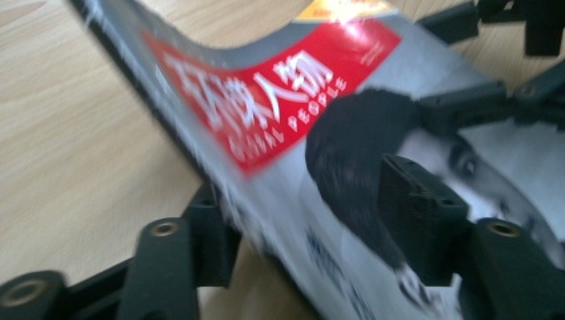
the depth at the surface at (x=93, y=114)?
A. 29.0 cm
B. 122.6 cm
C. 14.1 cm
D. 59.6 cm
C.
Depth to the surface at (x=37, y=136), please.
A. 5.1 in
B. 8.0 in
A.
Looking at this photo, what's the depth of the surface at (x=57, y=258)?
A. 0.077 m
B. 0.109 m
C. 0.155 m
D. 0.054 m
B.
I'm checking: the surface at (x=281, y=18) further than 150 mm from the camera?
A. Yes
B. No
A.
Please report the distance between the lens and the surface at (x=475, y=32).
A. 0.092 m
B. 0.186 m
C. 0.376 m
B.
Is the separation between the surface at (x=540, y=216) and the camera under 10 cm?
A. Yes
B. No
B.
